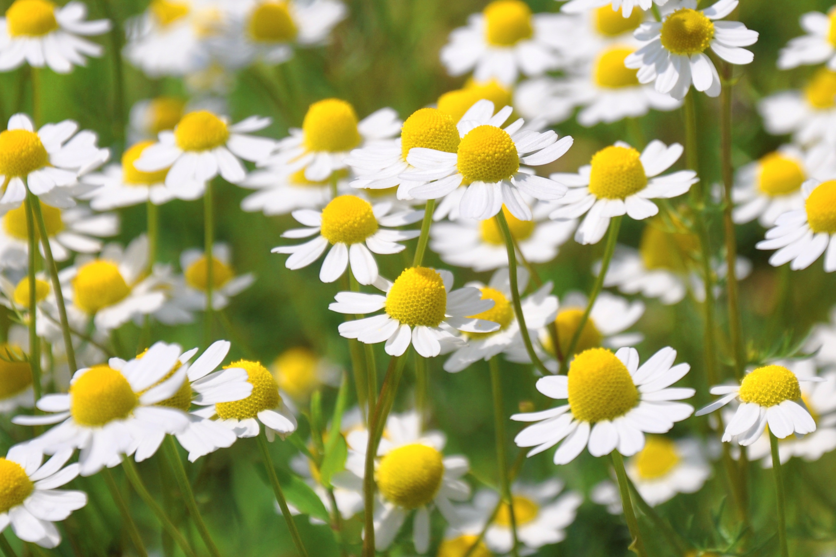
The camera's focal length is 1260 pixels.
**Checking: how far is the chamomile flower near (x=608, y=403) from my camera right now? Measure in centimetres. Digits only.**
14.7

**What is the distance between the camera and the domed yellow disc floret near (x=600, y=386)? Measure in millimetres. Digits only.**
146

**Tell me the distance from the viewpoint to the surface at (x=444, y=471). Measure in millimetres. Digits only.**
181

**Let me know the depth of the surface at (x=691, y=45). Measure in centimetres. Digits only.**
16.4

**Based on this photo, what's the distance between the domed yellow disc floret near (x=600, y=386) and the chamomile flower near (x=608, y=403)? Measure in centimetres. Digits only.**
0.2

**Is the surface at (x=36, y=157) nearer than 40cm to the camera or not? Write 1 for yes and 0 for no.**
1

